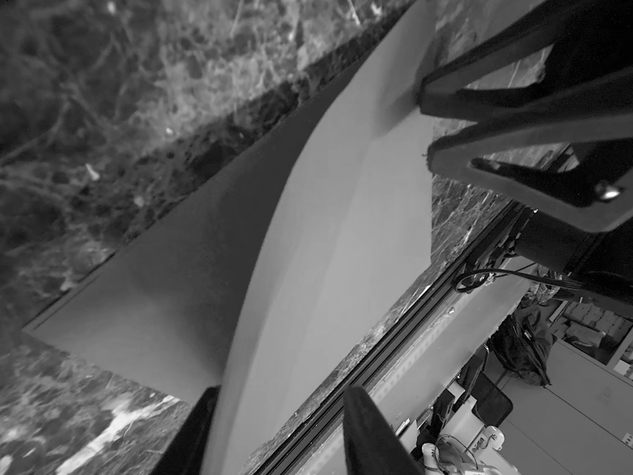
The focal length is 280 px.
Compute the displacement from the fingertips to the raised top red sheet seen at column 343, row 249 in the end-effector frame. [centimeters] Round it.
right 3, up 1, forward 8
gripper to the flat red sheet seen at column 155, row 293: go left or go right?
left
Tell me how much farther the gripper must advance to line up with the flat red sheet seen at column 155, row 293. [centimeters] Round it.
2
